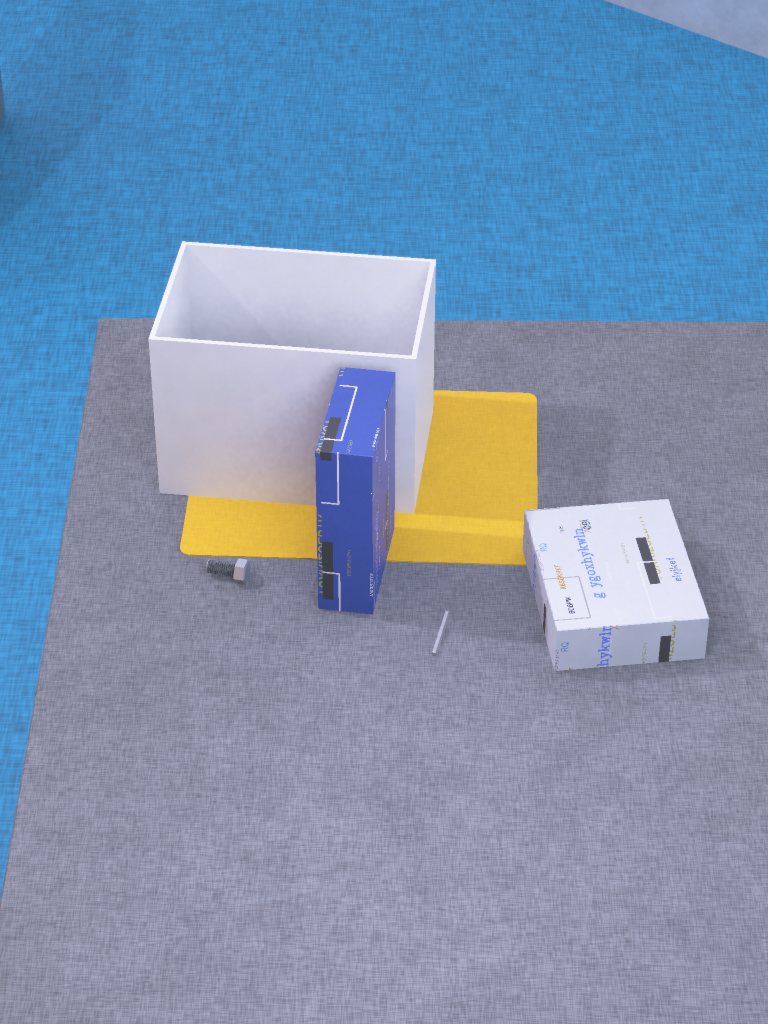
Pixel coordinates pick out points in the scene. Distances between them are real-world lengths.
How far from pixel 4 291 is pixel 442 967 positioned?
2.724 m

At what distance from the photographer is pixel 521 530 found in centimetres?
283.9

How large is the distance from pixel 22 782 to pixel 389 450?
1.789ft

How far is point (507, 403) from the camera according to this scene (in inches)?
119.23

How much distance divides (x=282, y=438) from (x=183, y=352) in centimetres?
15.5

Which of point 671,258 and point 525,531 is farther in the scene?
point 671,258

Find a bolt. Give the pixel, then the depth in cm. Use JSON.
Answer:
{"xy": [230, 569], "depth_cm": 276.1}

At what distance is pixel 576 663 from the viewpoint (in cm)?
265.2

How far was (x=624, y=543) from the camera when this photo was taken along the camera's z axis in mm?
2729

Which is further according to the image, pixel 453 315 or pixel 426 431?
pixel 453 315

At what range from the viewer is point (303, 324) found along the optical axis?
9.686 feet

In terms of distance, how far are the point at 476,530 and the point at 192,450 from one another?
1.114ft

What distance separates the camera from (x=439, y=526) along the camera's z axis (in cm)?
284.5

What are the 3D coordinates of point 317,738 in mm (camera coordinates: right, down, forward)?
(-69, 236, 2578)

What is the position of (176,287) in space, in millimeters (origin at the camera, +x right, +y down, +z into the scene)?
(-240, -260, 2863)

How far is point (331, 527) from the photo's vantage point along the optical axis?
8.713 ft

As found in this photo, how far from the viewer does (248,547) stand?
2815 mm
